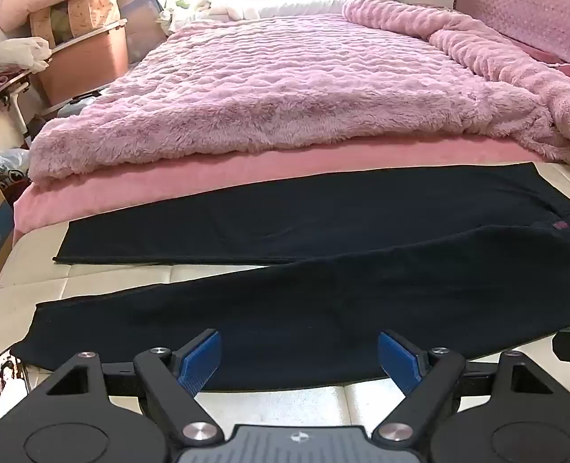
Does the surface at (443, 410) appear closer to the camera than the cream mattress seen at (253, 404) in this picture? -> yes
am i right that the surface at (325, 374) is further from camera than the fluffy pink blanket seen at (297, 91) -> no
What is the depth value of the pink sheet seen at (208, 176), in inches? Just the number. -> 22.6
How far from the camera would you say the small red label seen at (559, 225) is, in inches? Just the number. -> 15.3
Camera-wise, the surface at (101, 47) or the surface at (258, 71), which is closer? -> surface at (258, 71)
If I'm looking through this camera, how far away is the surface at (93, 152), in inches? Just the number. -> 21.5
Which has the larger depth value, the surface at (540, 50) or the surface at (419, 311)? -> surface at (540, 50)
